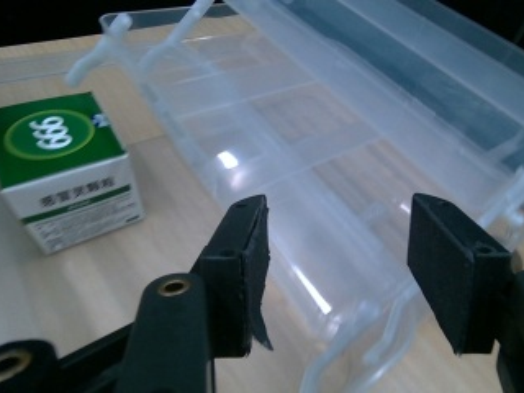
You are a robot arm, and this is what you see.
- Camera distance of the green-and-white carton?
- 24.5 centimeters.
